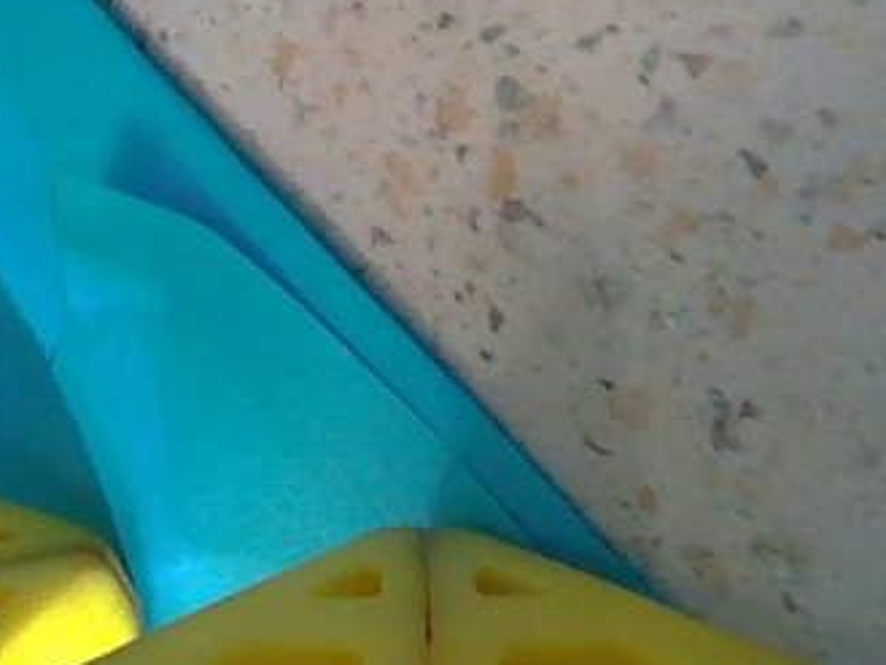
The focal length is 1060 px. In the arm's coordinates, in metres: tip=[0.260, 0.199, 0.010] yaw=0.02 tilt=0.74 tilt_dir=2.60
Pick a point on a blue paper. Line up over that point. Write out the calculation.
Blue paper: at (63, 310)
Going straight down, the gripper lands at: (446, 576)
Gap right in the picture ≈ -0.056 m
Gap up in the picture ≈ 0.018 m
Picture right, in the arm's axes = (cos(yaw), sin(yaw)) = (cos(0.02), sin(0.02)) = (1.000, 0.020)
Picture up, in the arm's axes = (-sin(yaw), cos(yaw)) = (-0.020, 1.000)
Move = gap right × picture right + gap up × picture up = -0.056 × (1.000, 0.020) + 0.018 × (-0.020, 1.000) = (-0.056, 0.017) m
Target = tip + move = (0.260, 0.199) + (-0.056, 0.017) = (0.204, 0.216) m
Distance to move = √((-0.056)² + 0.017²) = 0.059 m
Lined up before moving (within 0.02 m)? 0.059 ≥ 0.02, so no
